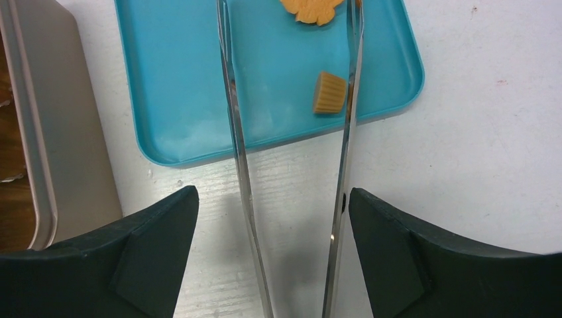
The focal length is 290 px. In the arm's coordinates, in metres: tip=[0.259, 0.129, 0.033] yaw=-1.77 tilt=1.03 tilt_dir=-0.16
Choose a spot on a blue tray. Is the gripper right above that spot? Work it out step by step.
Blue tray: pixel (283, 49)
Where the gripper would land: (277, 195)
Gap right in the image ~ 0.005 m
Gap up in the image ~ 0.098 m
Image right, in the arm's axes = (cos(yaw), sin(yaw)) = (cos(-1.77), sin(-1.77)) = (-0.198, -0.980)
Image up, in the arm's axes = (-sin(yaw), cos(yaw)) = (0.980, -0.198)
Move = gap right * image right + gap up * image up = 0.005 * (-0.198, -0.980) + 0.098 * (0.980, -0.198) = (0.095, -0.024) m
Target = tip + move = (0.259, 0.129) + (0.095, -0.024) = (0.354, 0.105) m
Distance to move = sqrt(0.095**2 + (-0.024)**2) = 0.098 m
Lined up (within 0.02 m)? 0.098 >= 0.02, so no
